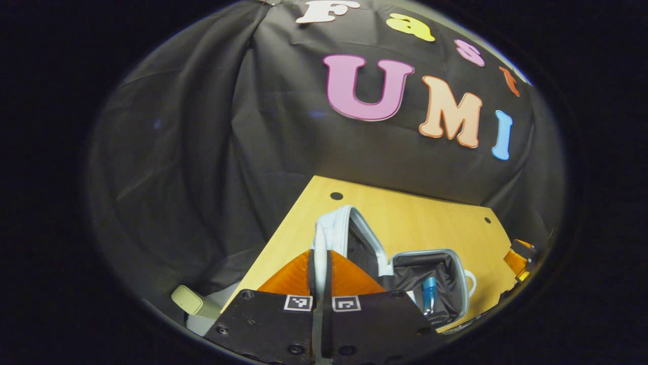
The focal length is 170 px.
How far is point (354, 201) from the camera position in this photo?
649mm

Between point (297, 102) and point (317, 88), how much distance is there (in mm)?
97

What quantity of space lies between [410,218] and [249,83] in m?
0.919

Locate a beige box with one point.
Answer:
(188, 300)

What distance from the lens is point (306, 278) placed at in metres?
0.089

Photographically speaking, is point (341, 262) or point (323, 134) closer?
point (341, 262)

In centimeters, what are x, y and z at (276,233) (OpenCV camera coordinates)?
(-15.0, 16.7, 47.0)

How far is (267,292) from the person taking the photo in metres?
0.065

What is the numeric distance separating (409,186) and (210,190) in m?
0.867

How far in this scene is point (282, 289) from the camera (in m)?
0.073

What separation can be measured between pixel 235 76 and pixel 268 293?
80.4cm

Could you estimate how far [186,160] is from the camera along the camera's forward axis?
428 millimetres

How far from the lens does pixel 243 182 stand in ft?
2.353

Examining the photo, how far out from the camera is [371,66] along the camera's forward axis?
401 millimetres

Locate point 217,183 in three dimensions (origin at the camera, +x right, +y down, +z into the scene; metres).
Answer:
(-0.461, -0.014, 0.591)

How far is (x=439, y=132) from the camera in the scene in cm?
48.3

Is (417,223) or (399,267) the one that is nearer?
(399,267)

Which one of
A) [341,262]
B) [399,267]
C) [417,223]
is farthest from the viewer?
[417,223]
